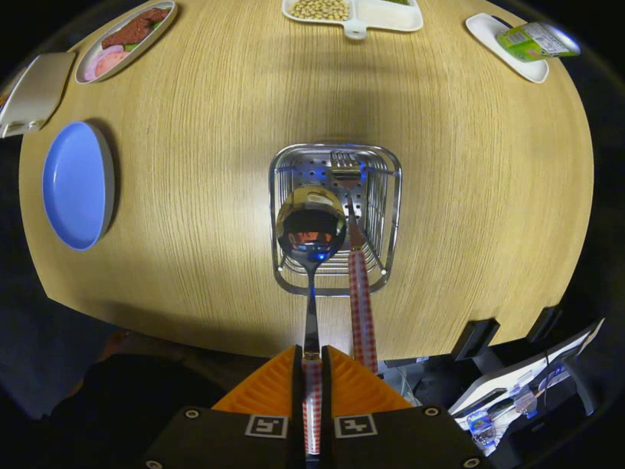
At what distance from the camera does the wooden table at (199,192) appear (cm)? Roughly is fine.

24 cm.

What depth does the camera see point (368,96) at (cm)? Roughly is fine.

19 cm.

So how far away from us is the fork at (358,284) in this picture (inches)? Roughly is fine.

6 in.

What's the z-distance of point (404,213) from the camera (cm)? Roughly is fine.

23 cm.

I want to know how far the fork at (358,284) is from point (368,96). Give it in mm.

184 mm.

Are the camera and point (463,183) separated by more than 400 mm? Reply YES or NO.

NO.

